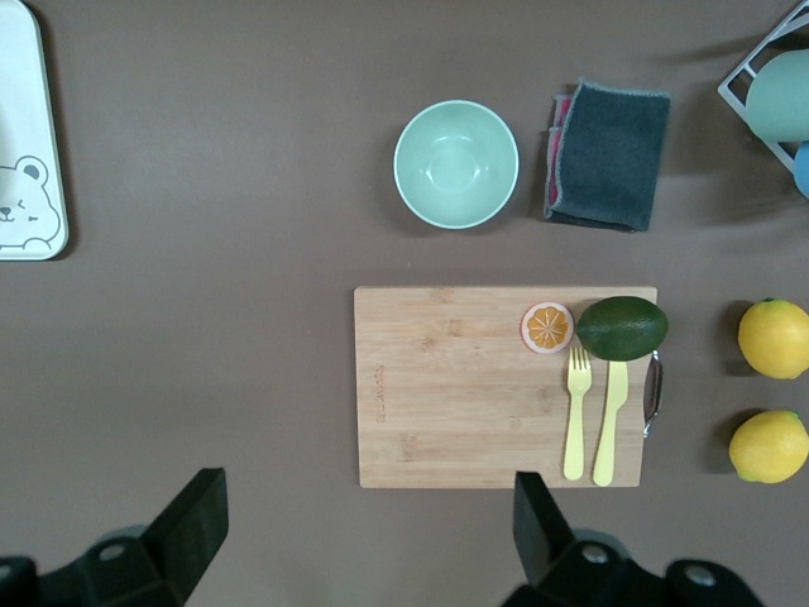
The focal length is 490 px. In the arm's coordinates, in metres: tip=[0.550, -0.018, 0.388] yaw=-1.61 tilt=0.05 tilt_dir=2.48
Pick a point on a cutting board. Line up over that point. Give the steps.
Cutting board: pixel (462, 407)
Going straight down, the gripper lands at: (404, 306)
Error right in the image ≈ 0.065 m
Error up in the image ≈ -0.117 m
Image right, in the arm's axes = (cos(yaw), sin(yaw)) = (cos(-1.61), sin(-1.61)) = (-0.039, -0.999)
Image up, in the arm's axes = (-sin(yaw), cos(yaw)) = (0.999, -0.039)
Move = error right × image right + error up × image up = 0.065 × (-0.039, -0.999) + (-0.117) × (0.999, -0.039) = (-0.119, -0.060) m
Goal = tip + move = (0.550, -0.018) + (-0.119, -0.060) = (0.431, -0.078) m
Length of the move = √((-0.119)² + (-0.060)²) = 0.133 m
Lined up already (within 0.02 m)? 0.133 ≥ 0.02, so no
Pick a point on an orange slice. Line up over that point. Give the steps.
Orange slice: pixel (546, 328)
Going straight down, the gripper lands at: (404, 306)
Error right in the image ≈ 0.155 m
Error up in the image ≈ -0.024 m
Image right, in the arm's axes = (cos(yaw), sin(yaw)) = (cos(-1.61), sin(-1.61)) = (-0.039, -0.999)
Image up, in the arm's axes = (-sin(yaw), cos(yaw)) = (0.999, -0.039)
Move = error right × image right + error up × image up = 0.155 × (-0.039, -0.999) + (-0.024) × (0.999, -0.039) = (-0.030, -0.154) m
Goal = tip + move = (0.550, -0.018) + (-0.030, -0.154) = (0.520, -0.172) m
Length of the move = √((-0.030)² + (-0.154)²) = 0.157 m
Lined up already (within 0.02 m)? 0.157 ≥ 0.02, so no
